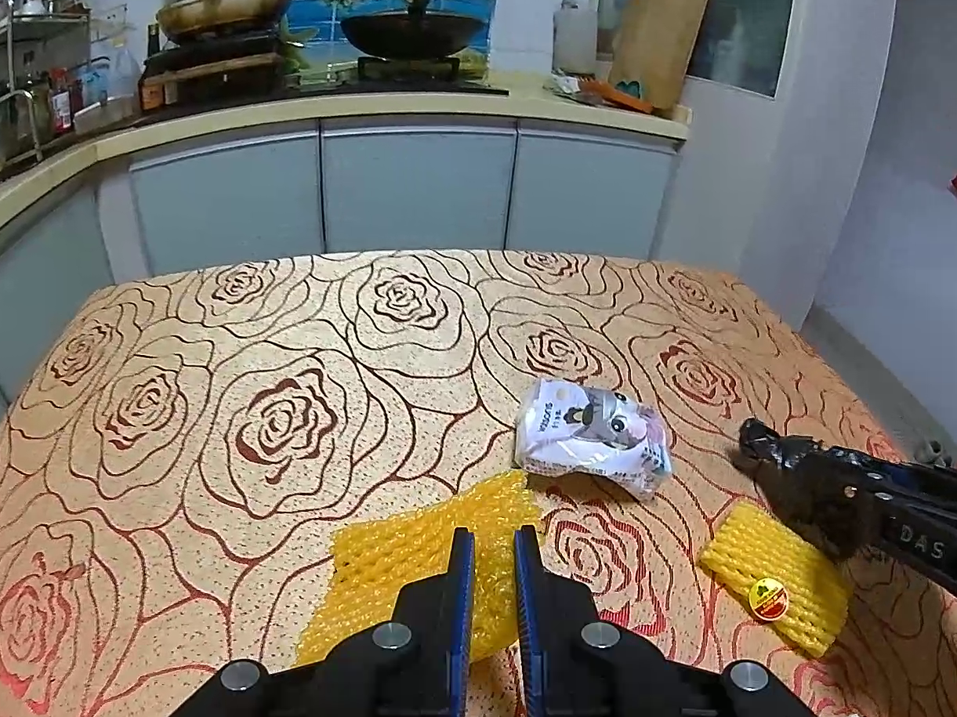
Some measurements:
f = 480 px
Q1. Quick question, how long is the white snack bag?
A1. It's 7.2 cm long.

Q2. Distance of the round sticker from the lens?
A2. Looks like 17.3 cm.

